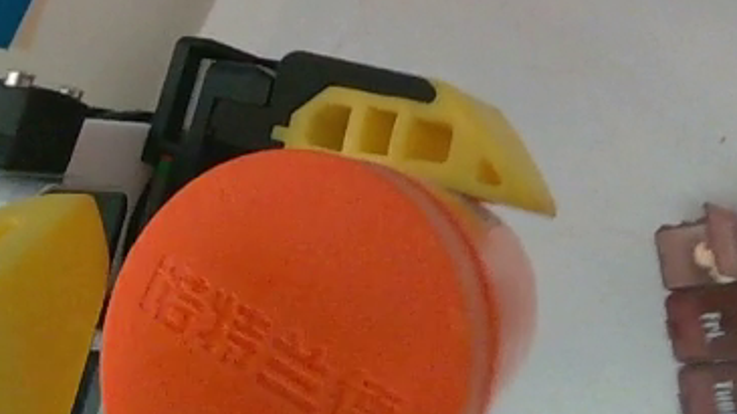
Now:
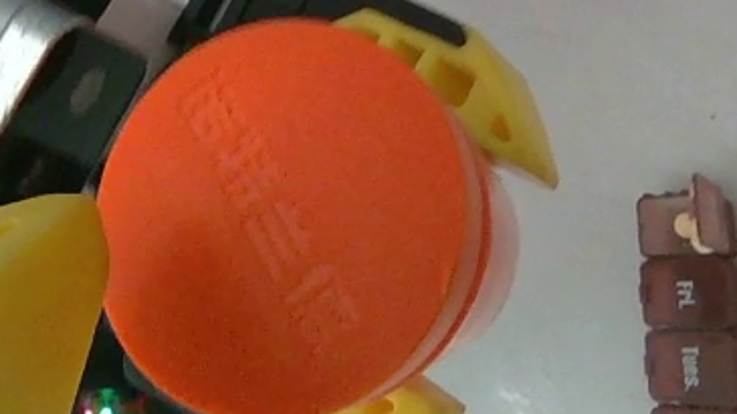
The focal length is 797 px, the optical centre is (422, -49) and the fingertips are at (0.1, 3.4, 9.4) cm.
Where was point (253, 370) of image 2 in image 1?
out of view
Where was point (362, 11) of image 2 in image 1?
[327, 90]
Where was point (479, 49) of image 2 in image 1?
[453, 100]
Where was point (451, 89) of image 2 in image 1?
[432, 145]
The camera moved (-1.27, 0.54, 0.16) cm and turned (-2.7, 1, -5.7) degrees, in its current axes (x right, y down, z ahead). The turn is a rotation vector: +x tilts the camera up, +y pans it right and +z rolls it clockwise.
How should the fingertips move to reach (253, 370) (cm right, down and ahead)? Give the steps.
Same point in image 1: out of view, so can't triangulate
Depth by eye ≈ 9.3 cm
Right of the camera = (x - centre x) × depth / focal length = (253 - 422) × 9.3 / 797 = -2.0 cm
Down from the camera = (y - centre y) × depth / focal length = (370 - (-49)) × 9.3 / 797 = 4.9 cm
From the fingertips = (right, down, depth) - fingertips = (-2.0, 4.9, 9.3) - (0.1, 3.4, 9.4) = (-2.1, 1.5, -0.1) cm
Is that point where the fingertips would close? maybe
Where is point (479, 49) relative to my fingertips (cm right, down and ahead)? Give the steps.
Same point in image 1: (453, 100)
Lens distortion: small
Without the rotation = (453, 100) rotated by (2.7, -1, 5.7) degrees = (426, 63)
Shift in x = 426 - 479 = -53 px
Pixels from centre = 426 - 422 = 4 px
Depth = (focal length × move right - pixels from centre × move ahead) / shift = (797 × (-1.27) - 4 × 0.16) / (-53) = (-1012.19 - 0.64) / (-53) = -1012.83 / (-53) = 19.1 cm
Right of the camera = (x - centre x) × depth / focal length = (479 - 422) × 19.1 / 797 = 1.4 cm
Down from the camera = (y - centre y) × depth / focal length = (49 - (-49)) × 19.1 / 797 = 2.3 cm
From the fingertips = (right, down, depth) - fingertips = (1.4, 2.3, 19.1) - (0.1, 3.4, 9.4) = (1.3, -1.1, 9.7) cm
Is that point where the fingertips would close? no
